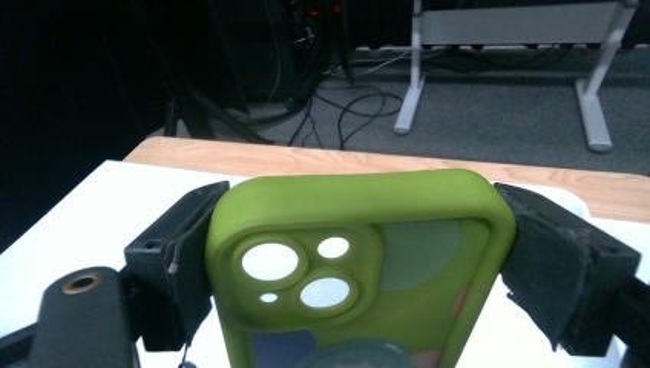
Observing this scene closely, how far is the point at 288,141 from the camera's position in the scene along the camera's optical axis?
5.350 feet

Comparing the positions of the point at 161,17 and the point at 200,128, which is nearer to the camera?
the point at 161,17

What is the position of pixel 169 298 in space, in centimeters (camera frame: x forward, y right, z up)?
(6.6, -3.1, -2.3)

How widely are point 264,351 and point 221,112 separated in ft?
5.16

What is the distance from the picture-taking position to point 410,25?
2014 millimetres

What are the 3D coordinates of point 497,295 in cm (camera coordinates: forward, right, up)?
(30.6, 16.0, -10.4)

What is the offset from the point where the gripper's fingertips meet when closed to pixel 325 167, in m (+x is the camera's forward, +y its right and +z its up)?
(0.393, -0.007, 0.029)

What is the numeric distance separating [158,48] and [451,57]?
1.53m

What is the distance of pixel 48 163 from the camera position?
43.01 inches

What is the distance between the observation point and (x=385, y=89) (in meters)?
1.81

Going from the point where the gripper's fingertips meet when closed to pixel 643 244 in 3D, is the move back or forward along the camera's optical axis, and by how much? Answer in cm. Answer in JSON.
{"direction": "forward", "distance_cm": 20.9}

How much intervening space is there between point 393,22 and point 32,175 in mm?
1920

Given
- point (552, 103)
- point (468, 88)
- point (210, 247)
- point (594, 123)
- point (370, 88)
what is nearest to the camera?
point (210, 247)

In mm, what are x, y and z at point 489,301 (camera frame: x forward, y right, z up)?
(303, 151, -108)

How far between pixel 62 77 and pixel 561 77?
2109mm

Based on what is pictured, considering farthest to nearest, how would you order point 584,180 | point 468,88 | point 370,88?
point 370,88
point 468,88
point 584,180

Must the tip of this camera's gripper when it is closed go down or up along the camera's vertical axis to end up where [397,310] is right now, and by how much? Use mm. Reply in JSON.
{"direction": "down", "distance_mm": 27}

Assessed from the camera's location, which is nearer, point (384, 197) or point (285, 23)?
point (384, 197)

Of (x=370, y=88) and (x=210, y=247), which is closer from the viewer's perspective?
(x=210, y=247)

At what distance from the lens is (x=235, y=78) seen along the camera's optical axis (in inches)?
60.37

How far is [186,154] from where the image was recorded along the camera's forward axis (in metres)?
0.58

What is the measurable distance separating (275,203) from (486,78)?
1929 mm

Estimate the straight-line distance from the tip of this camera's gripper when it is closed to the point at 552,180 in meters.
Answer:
0.42

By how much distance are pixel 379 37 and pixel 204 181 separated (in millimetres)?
1931

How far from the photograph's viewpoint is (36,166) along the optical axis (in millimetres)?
1056

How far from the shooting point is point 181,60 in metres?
1.46

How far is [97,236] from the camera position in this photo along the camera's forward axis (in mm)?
444
